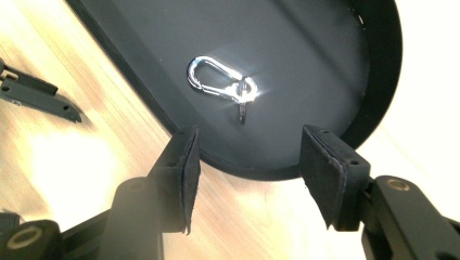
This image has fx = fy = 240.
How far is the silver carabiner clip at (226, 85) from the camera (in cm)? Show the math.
Actual size ≈ 4.6 cm
Opposite edges: (192, 60), (247, 101)
Size in pixels = √((247 - 192)² + (101 - 60)²) = 69 px
Distance = focal length × actual size / size in pixels = 240 × 4.6 / 69 = 16.0 cm
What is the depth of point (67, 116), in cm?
13.8
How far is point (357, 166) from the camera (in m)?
0.069
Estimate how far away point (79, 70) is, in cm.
15.9
